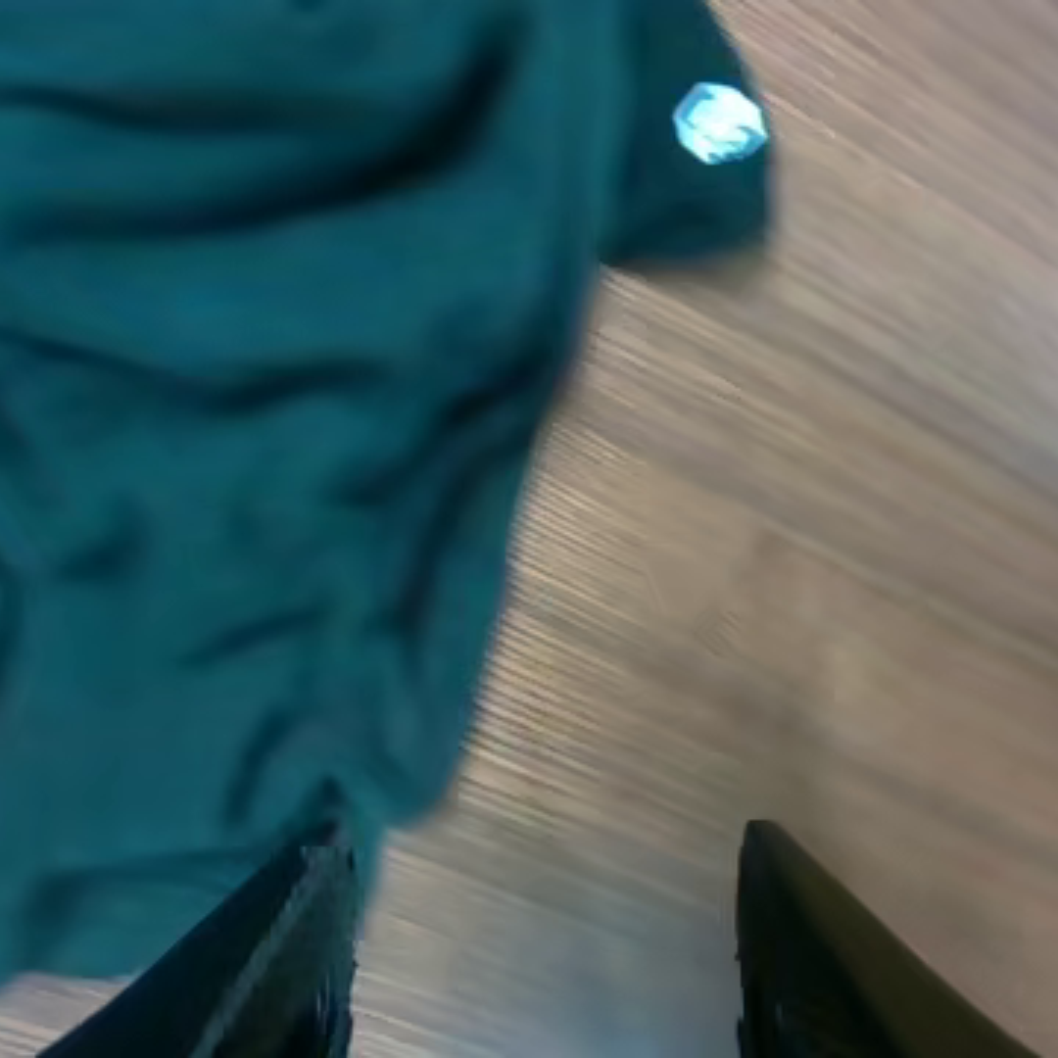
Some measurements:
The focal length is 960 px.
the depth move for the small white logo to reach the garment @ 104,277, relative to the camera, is closer
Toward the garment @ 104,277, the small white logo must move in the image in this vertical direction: down.
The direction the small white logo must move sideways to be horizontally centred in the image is left.
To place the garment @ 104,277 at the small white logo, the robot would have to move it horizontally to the right in the image.
